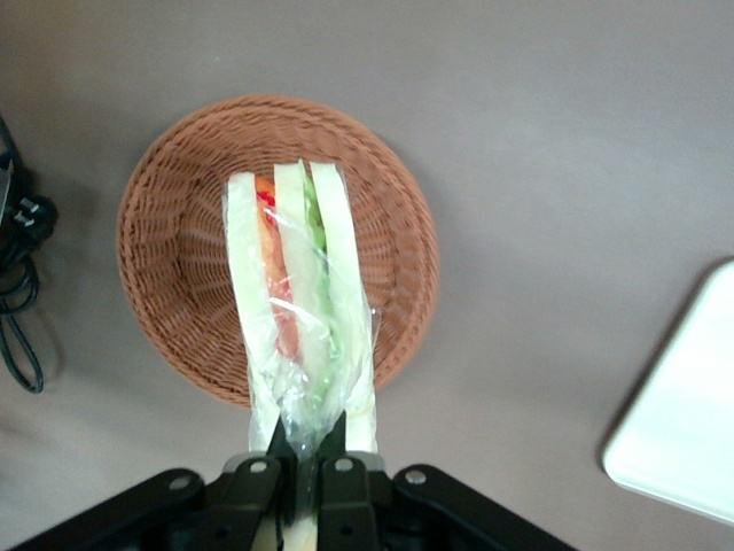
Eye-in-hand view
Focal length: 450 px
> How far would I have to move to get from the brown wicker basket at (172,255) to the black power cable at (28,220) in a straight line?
14.1 cm
